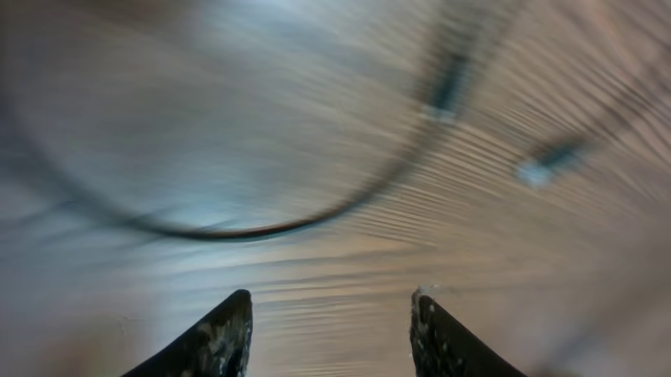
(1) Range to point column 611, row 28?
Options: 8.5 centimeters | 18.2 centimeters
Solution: 18.2 centimeters
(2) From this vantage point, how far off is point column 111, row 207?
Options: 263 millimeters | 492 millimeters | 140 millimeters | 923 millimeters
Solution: 140 millimeters
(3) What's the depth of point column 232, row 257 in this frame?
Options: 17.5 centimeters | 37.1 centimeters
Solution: 17.5 centimeters
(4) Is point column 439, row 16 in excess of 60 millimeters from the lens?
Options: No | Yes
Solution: Yes
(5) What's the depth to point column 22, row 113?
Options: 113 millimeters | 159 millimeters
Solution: 113 millimeters
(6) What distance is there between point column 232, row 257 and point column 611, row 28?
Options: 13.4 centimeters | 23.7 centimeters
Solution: 23.7 centimeters
